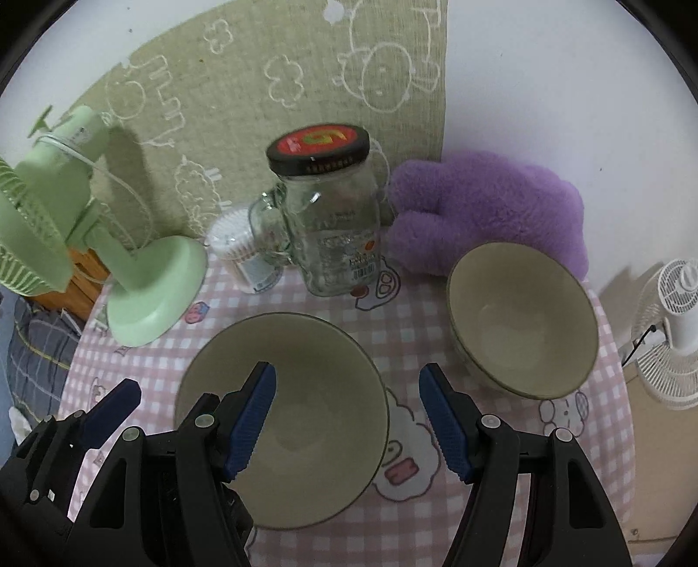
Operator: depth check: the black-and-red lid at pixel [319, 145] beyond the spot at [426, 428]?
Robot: no
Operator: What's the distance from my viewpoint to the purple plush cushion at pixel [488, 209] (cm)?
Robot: 19.2 centimetres
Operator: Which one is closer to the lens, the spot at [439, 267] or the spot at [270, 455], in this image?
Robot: the spot at [270, 455]
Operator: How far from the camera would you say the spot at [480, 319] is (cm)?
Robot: 18.7 centimetres
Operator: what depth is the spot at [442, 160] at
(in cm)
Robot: 23.7 centimetres
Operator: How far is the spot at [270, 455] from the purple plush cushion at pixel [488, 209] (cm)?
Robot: 25.0 centimetres
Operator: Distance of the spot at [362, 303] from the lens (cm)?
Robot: 24.6 centimetres
